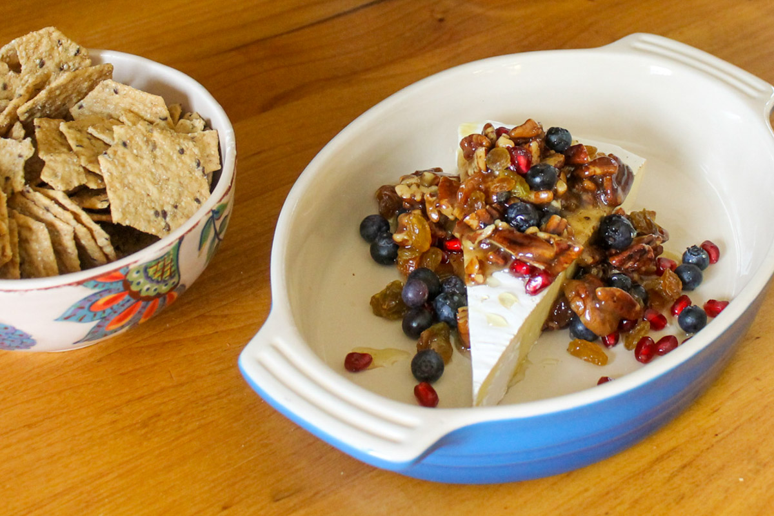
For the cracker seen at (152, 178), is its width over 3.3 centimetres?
yes
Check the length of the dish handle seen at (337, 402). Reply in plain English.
I'd put the dish handle seen at (337, 402) at 7.5 centimetres.
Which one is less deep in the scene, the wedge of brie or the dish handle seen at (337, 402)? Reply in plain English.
The dish handle.
